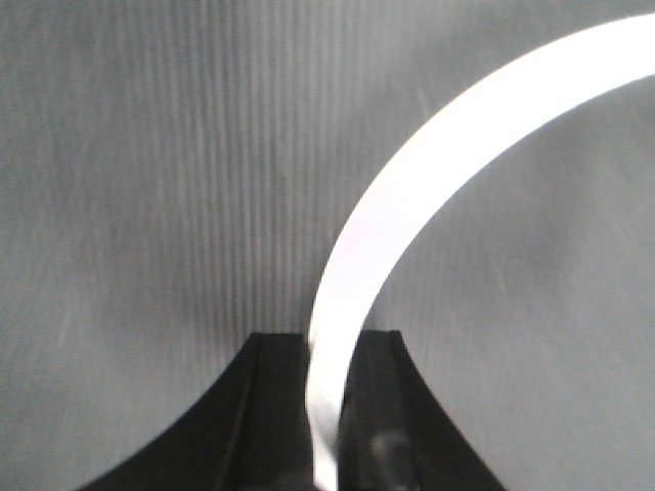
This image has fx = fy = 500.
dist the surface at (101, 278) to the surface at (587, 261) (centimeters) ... 13
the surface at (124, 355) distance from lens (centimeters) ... 14
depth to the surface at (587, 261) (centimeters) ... 14
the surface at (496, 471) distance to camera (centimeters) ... 16
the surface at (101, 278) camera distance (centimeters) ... 13
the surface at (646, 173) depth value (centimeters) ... 13
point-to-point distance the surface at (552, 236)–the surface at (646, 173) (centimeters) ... 3
